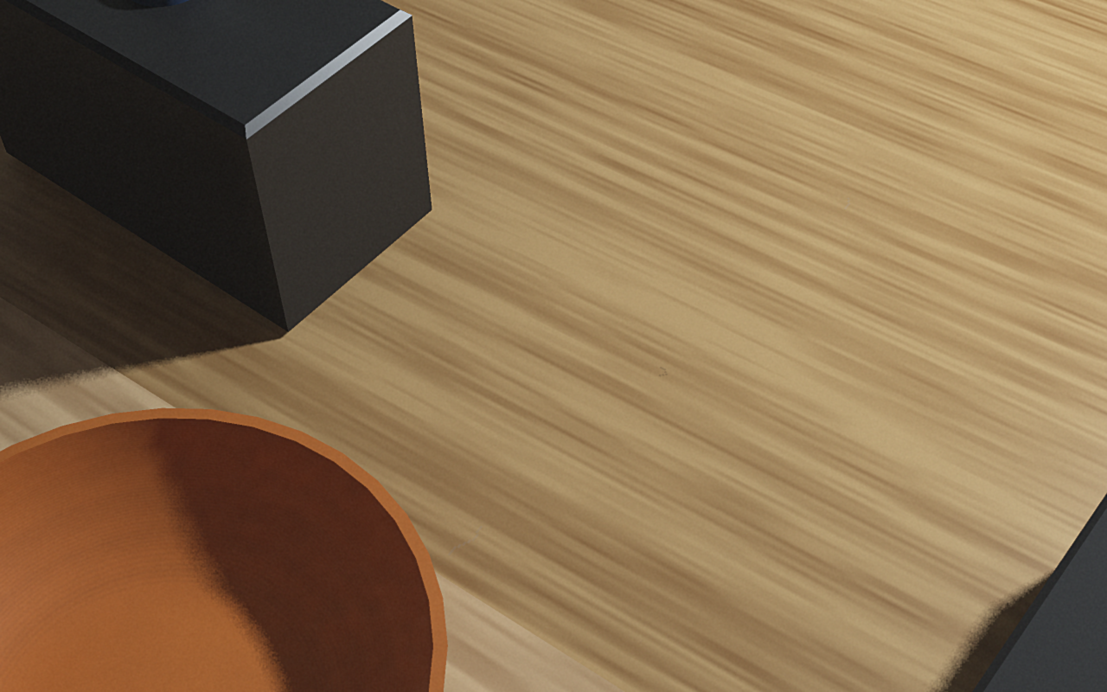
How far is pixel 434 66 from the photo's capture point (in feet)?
1.634

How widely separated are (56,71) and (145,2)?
34 millimetres

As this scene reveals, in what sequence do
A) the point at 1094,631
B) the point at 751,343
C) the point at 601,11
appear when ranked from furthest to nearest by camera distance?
the point at 601,11 → the point at 751,343 → the point at 1094,631

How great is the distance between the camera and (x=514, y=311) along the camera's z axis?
429mm

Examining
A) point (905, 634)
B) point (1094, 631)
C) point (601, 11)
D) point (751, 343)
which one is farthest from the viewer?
point (601, 11)

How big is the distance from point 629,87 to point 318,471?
0.610ft

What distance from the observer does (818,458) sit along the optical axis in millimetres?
395

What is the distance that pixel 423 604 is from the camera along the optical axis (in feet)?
1.101

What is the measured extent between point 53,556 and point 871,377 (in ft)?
0.687

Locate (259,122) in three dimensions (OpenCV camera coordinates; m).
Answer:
(-0.070, -0.053, 0.373)

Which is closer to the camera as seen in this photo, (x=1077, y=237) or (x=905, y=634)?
(x=905, y=634)

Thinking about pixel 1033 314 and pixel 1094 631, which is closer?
pixel 1094 631

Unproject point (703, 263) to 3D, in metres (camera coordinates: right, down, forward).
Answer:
(0.042, -0.023, 0.440)

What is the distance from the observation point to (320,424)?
405 millimetres

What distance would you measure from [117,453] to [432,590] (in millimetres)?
88

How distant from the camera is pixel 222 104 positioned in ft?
1.233

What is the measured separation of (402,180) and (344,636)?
0.449ft

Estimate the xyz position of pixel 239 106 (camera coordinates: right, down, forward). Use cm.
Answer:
(-7.5, -5.7, 37.5)

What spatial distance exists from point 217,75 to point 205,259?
0.063 metres

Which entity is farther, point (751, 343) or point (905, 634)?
point (751, 343)

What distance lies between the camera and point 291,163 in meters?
0.389

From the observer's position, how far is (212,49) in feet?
1.277

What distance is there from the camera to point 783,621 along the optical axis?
1.197ft
